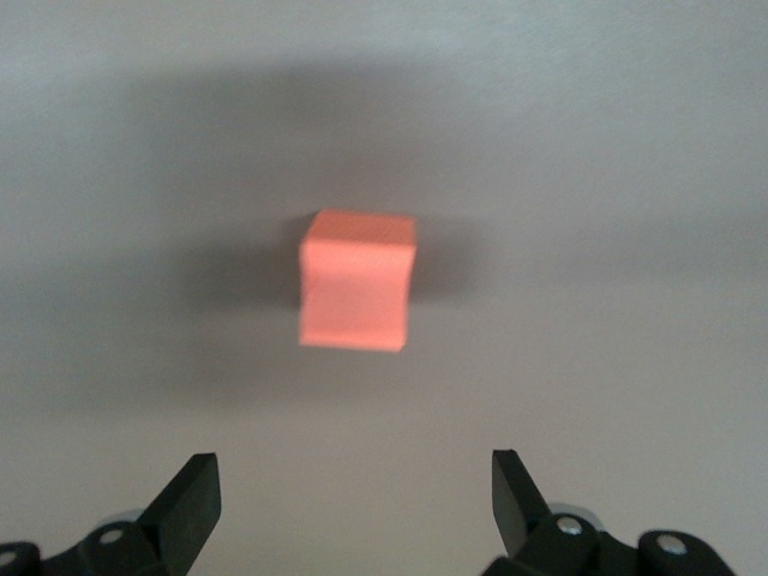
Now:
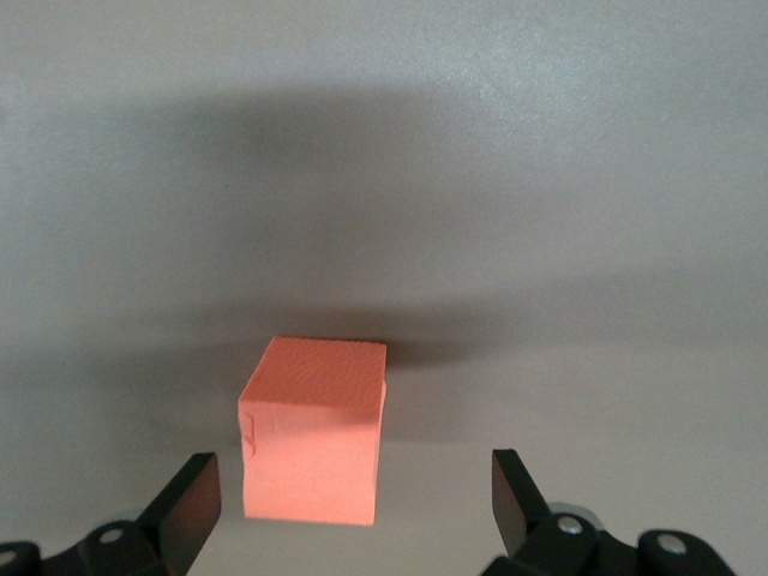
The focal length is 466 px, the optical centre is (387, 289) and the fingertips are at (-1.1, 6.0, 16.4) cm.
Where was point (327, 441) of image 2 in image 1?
[370, 274]
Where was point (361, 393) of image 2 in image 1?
[396, 240]
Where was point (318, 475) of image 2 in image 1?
[361, 303]
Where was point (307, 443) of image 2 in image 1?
[355, 275]
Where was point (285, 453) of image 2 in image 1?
[337, 283]
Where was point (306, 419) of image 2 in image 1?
[355, 255]
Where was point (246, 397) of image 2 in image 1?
[309, 237]
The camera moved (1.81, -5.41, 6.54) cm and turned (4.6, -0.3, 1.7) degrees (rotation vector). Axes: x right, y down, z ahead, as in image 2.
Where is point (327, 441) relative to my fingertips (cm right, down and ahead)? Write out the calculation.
Same point in image 1: (370, 274)
Lens distortion: small
Corrected for the turn = (370, 274) rotated by (-4.6, 0.3, -1.7) degrees = (373, 312)
Shift in y = 312 - 441 = -129 px
Pixels from centre = 312 - 289 = 23 px
Depth = (focal length * move down - pixels from centre * move ahead) / shift = (466 * (-5.41) - 23 * 6.54) / (-129) = (-2521.06 - 150.42) / (-129) = -2671.48 / (-129) = 20.7 cm
Right of the camera = (x - centre x) * depth / focal length = (327 - 387) * 20.7 / 466 = -2.7 cm
Down from the camera = (y - centre y) * depth / focal length = (441 - 289) * 20.7 / 466 = 6.8 cm
From the fingertips = (right, down, depth) - fingertips = (-2.7, 6.8, 20.7) - (-1.1, 6.0, 16.4) = (-1.6, 0.8, 4.3) cm
Between the fingers? no
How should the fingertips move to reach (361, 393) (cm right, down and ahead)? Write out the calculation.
Same point in image 1: (396, 240)
Lens distortion: small
Corrected for the turn = (396, 240) rotated by (-4.6, 0.3, -1.7) degrees = (397, 277)
Shift in y = 277 - 393 = -116 px
Pixels from centre = 277 - 289 = -12 px
Depth = (focal length * move down - pixels from centre * move ahead) / shift = (466 * (-5.41) - (-12) * 6.54) / (-116) = (-2521.06 - (-78.48)) / (-116) = -2442.58 / (-116) = 21.1 cm
Right of the camera = (x - centre x) * depth / focal length = (361 - 387) * 21.1 / 466 = -1.2 cm
Down from the camera = (y - centre y) * depth / focal length = (393 - 289) * 21.1 / 466 = 4.7 cm
From the fingertips = (right, down, depth) - fingertips = (-1.2, 4.7, 21.1) - (-1.1, 6.0, 16.4) = (-0.1, -1.3, 4.7) cm
Between the fingers? no
